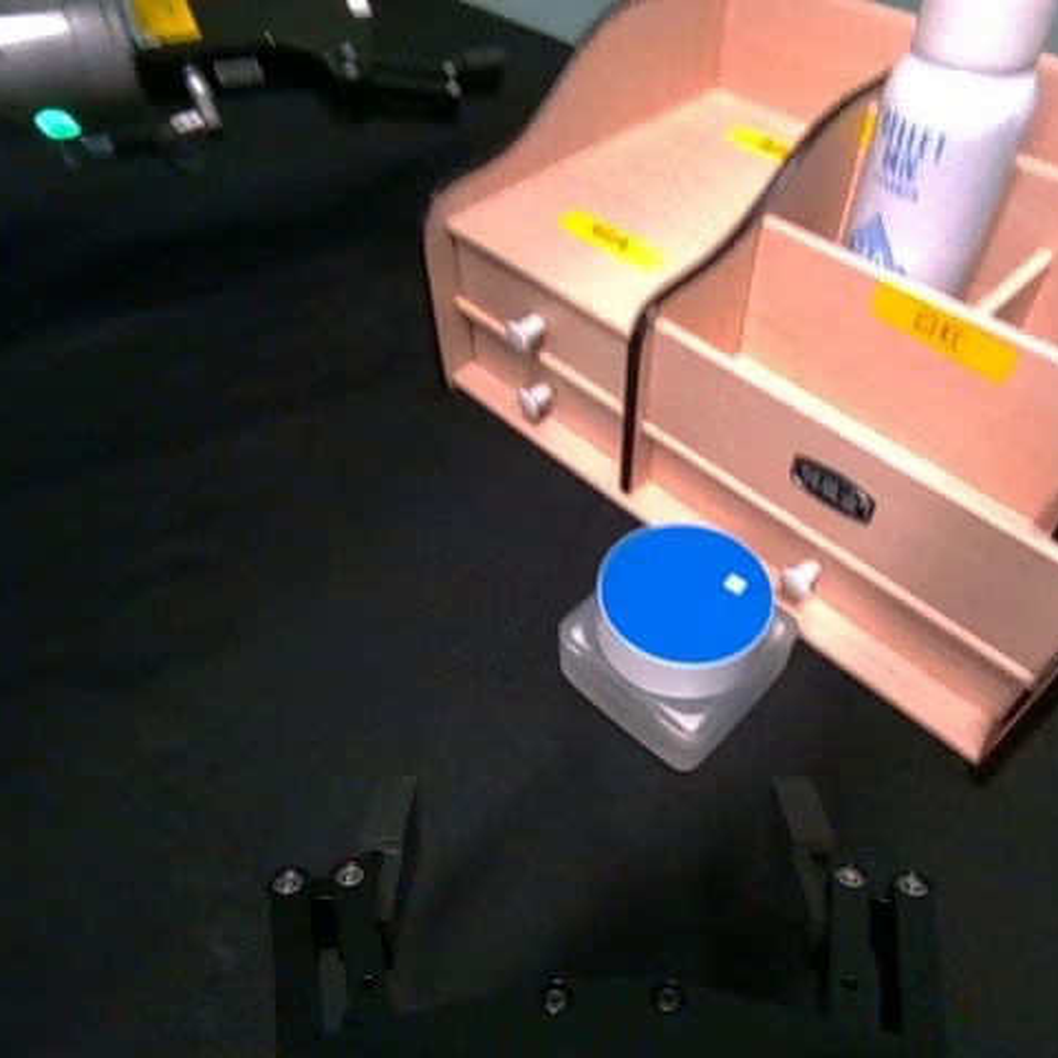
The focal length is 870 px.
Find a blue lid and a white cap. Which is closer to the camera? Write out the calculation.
Blue lid: pixel (682, 589), depth ≈ 26.4 cm
White cap: pixel (962, 34), depth ≈ 23.4 cm
Compare the depths: 23.4 < 26.4
Closer to the camera: white cap
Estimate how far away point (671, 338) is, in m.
0.289
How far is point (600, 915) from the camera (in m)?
0.257
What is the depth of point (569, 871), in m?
0.265
